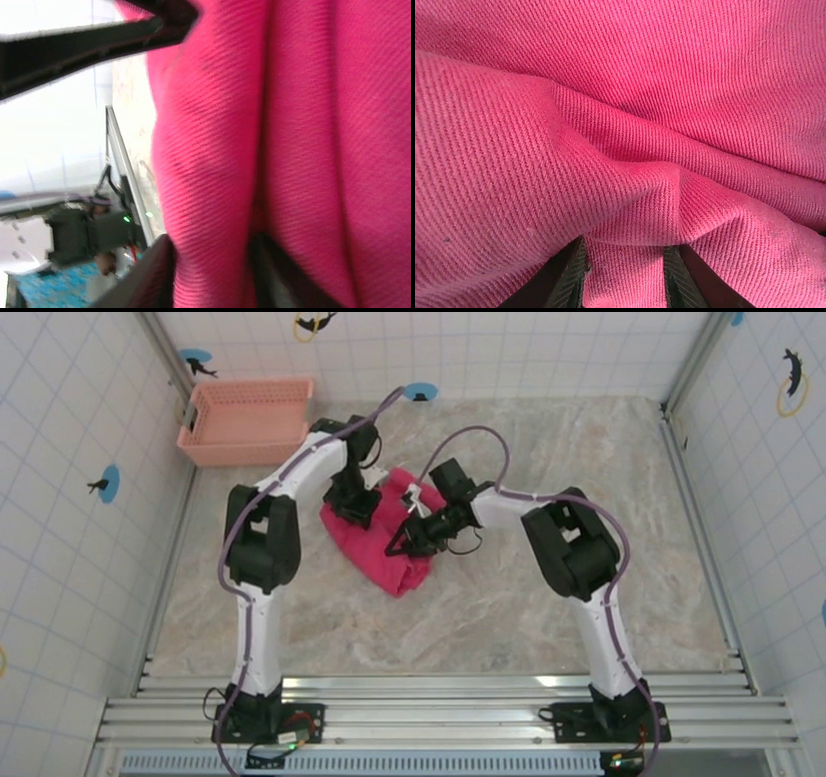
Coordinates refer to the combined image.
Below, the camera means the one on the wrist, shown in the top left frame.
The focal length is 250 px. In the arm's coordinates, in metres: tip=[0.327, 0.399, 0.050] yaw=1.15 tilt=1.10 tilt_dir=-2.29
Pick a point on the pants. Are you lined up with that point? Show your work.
Pants: at (212, 193)
Where the gripper would land if lowered vertically: (265, 231)
Error right in the picture ≈ 0.014 m, after correcting for the viewing angle (in raw pixels, the point is left of the landing spot)
Error up in the picture ≈ 0.027 m
Picture right, in the arm's axes = (cos(yaw), sin(yaw)) = (cos(1.15), sin(1.15)) = (0.408, 0.913)
Picture up, in the arm's axes = (-sin(yaw), cos(yaw)) = (-0.913, 0.408)
Move = error right * picture right + error up * picture up = 0.014 * (0.408, 0.913) + 0.027 * (-0.913, 0.408) = (-0.019, 0.024) m
New position = tip + move = (0.327, 0.399) + (-0.019, 0.024) = (0.308, 0.423) m
Distance to move = sqrt((-0.019)^2 + 0.024^2) = 0.031 m
Lined up (within 0.02 m)? 0.031 >= 0.02, so no
